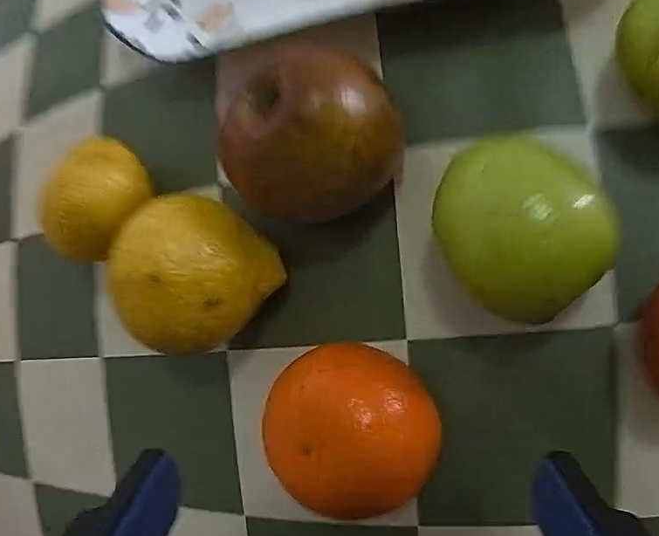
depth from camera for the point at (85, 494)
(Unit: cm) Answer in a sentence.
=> The z-distance from the camera to the point at (85, 494) is 25.4 centimetres.
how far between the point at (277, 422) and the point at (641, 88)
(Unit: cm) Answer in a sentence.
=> Measured point to point, the point at (277, 422) and the point at (641, 88) are 16.4 centimetres apart.
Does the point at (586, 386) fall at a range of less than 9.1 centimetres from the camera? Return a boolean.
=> false
